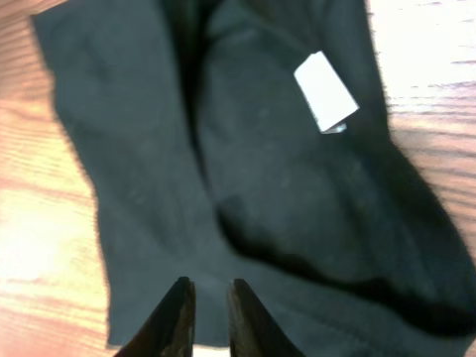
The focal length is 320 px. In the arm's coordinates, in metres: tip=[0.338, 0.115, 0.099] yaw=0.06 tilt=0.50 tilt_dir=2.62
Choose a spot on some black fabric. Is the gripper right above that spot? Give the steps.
Black fabric: at (282, 206)
Where the gripper would land: (282, 212)
Error right in the picture ~ -0.001 m
Error up in the picture ~ 0.003 m
Picture right, in the arm's axes = (cos(yaw), sin(yaw)) = (cos(0.06), sin(0.06)) = (0.998, 0.060)
Picture up, in the arm's axes = (-sin(yaw), cos(yaw)) = (-0.060, 0.998)
Move = error right * picture right + error up * picture up = -0.001 * (0.998, 0.060) + 0.003 * (-0.060, 0.998) = (-0.001, 0.003) m
New position = tip + move = (0.338, 0.115) + (-0.001, 0.003) = (0.337, 0.118) m
Length of the move = sqrt((-0.001)**2 + 0.003**2) = 0.003 m
Lined up (within 0.02 m)? 0.003 < 0.02, so yes
